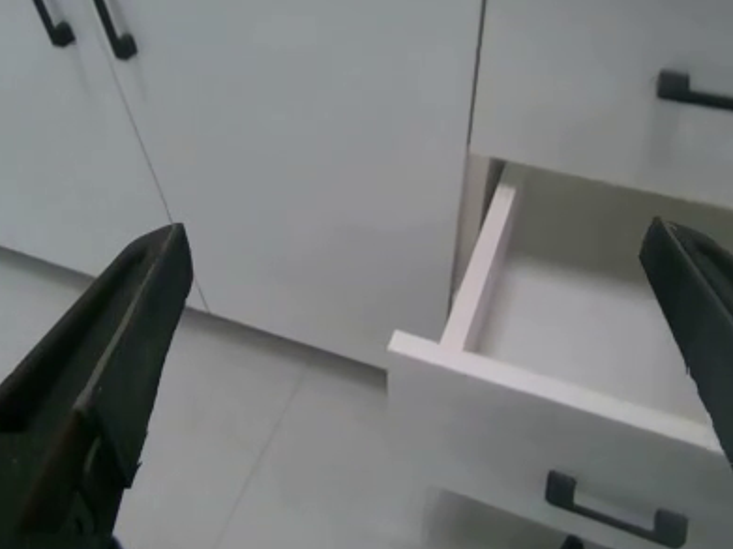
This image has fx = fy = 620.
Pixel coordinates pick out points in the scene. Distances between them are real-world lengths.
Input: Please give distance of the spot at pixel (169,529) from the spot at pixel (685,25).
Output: 849 millimetres
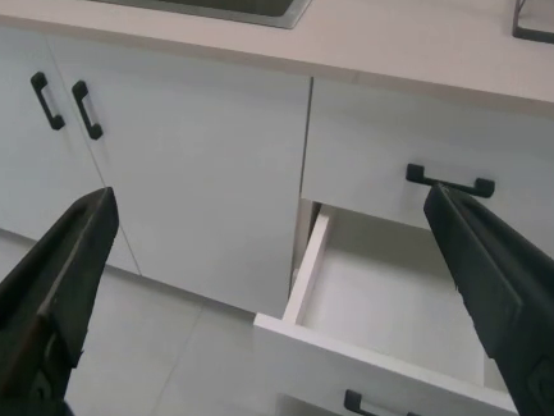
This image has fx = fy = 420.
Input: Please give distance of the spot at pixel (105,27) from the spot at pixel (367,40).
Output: 320 millimetres
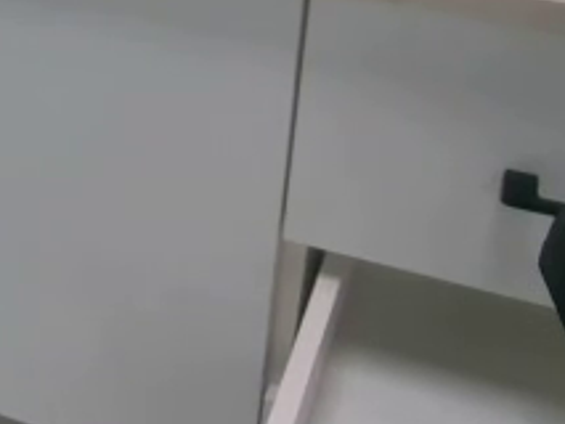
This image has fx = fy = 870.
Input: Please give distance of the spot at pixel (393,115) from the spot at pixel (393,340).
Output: 311 millimetres
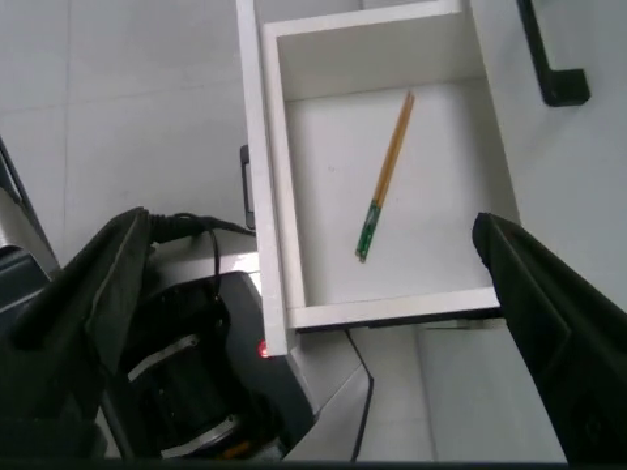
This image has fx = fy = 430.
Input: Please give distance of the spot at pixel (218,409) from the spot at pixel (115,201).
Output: 542 millimetres
